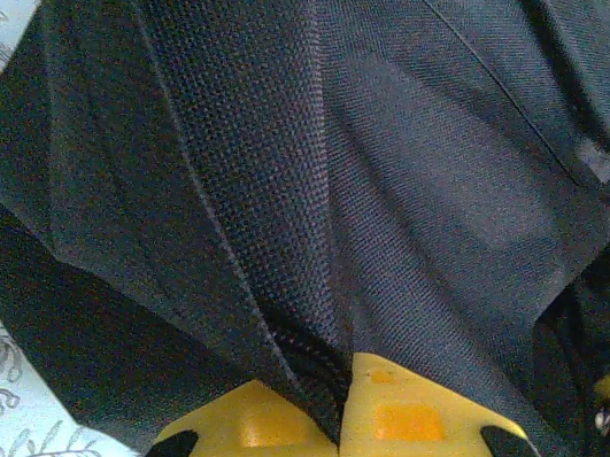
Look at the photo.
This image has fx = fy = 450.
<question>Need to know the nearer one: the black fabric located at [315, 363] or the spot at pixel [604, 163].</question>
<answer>black fabric located at [315, 363]</answer>
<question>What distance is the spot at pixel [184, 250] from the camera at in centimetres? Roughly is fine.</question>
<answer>7</answer>
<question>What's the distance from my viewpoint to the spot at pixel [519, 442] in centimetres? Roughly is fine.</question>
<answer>6</answer>
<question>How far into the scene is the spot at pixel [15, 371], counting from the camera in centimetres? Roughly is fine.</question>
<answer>14</answer>
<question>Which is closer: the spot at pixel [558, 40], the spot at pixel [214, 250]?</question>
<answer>spot at pixel [214, 250]</answer>
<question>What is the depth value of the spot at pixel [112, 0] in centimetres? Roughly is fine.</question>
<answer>7</answer>
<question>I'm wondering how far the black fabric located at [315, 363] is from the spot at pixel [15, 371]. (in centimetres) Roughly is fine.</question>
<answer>12</answer>
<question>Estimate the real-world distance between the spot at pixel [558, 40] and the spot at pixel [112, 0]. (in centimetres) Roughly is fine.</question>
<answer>22</answer>
